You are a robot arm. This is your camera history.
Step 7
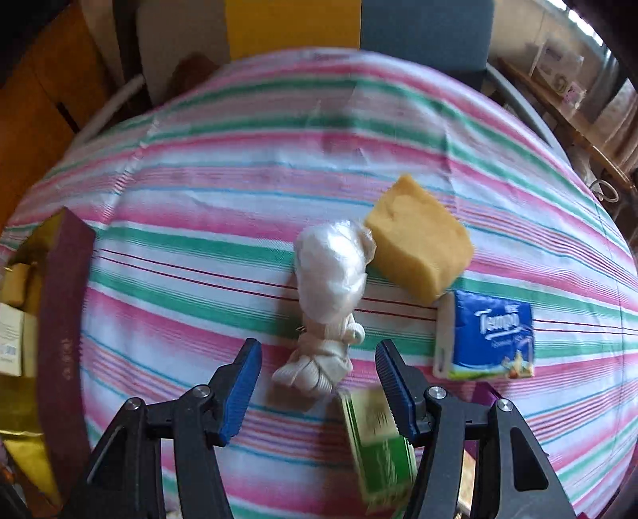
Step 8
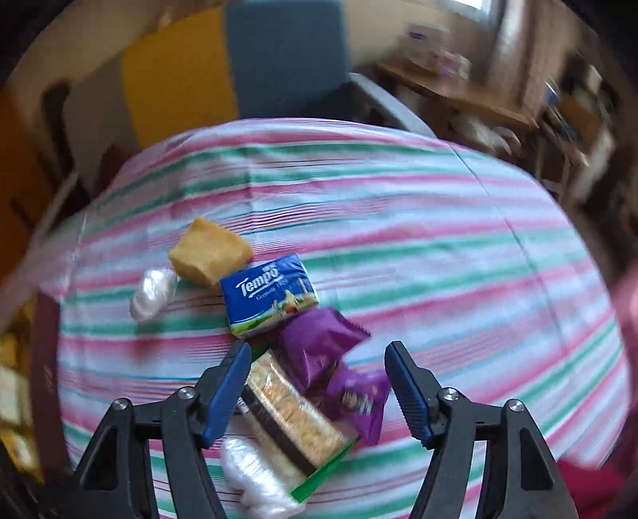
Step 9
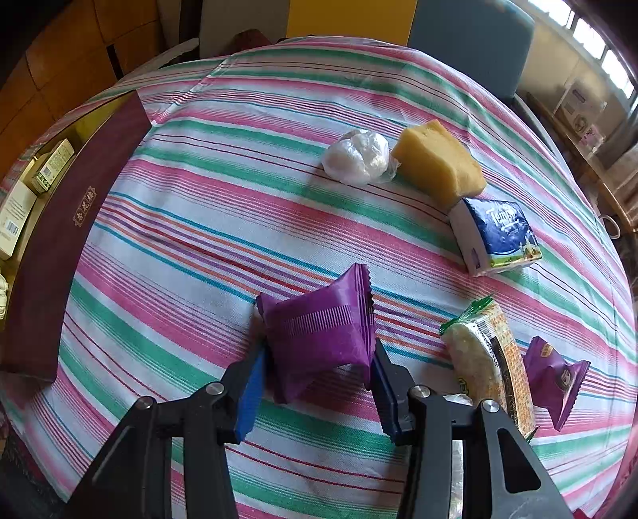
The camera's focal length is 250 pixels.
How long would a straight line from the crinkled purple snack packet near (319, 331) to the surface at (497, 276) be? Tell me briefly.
About 5.8 in, straight-line.
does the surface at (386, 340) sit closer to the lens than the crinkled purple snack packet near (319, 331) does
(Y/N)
N.
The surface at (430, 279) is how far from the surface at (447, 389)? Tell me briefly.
approx 2.7 in
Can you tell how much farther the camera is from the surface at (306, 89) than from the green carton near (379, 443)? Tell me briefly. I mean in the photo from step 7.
Close to 3.4 in.
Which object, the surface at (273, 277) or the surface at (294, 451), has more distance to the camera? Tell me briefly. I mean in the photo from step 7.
The surface at (273, 277) lies farther out.
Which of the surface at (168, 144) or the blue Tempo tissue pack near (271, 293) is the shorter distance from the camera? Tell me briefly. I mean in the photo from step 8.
The blue Tempo tissue pack near (271, 293) is closest.
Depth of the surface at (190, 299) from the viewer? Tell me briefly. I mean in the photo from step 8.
About 8.7 in.
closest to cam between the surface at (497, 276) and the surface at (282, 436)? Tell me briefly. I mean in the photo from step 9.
Should be the surface at (282, 436).
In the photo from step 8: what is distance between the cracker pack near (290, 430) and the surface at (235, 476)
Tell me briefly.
About 2.1 in, straight-line.
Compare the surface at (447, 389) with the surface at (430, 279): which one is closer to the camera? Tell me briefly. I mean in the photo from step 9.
the surface at (447, 389)
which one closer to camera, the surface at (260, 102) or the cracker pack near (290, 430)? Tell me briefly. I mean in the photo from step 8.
The cracker pack near (290, 430).
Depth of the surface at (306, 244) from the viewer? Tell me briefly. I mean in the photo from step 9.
The surface at (306, 244) sits about 5.7 in away.
